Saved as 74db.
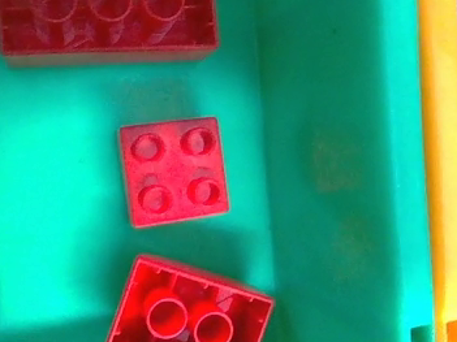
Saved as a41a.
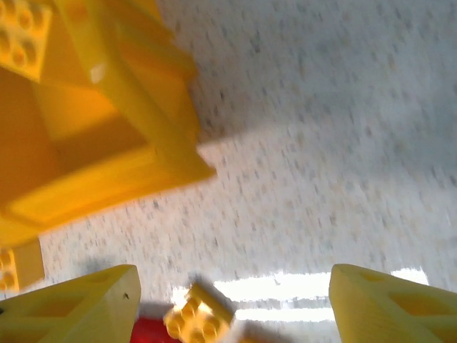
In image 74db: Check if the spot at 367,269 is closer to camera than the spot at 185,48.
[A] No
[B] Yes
B
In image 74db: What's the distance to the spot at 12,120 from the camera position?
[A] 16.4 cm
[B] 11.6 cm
A
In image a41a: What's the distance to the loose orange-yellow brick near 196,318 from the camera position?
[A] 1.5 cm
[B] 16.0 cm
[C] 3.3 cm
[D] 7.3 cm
B
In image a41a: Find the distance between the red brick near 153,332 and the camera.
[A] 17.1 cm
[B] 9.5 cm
A
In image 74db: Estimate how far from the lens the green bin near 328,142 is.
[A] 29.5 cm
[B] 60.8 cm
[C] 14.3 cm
C
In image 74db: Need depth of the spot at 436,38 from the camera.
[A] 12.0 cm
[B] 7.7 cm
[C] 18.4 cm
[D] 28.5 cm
A
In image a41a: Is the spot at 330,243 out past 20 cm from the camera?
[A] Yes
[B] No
B
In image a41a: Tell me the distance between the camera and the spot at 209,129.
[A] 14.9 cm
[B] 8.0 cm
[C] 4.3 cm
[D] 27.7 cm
A
